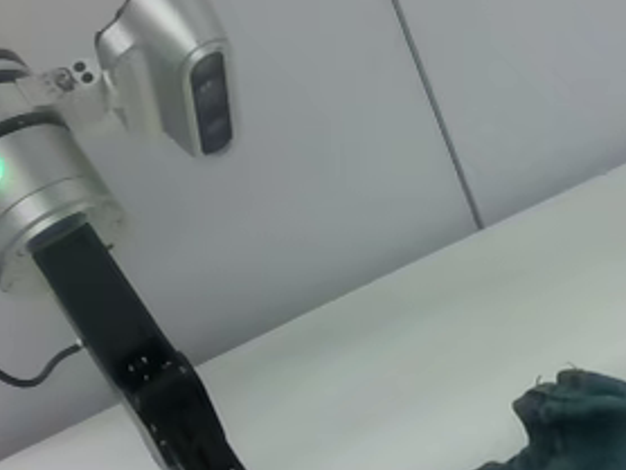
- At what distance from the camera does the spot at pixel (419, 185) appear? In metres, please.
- 0.885m
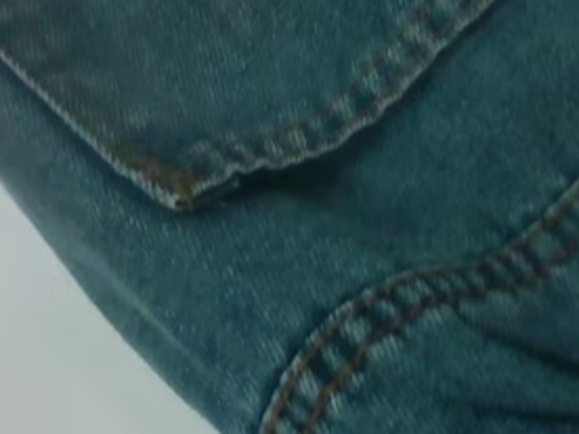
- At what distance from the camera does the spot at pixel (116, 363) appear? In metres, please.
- 0.249m
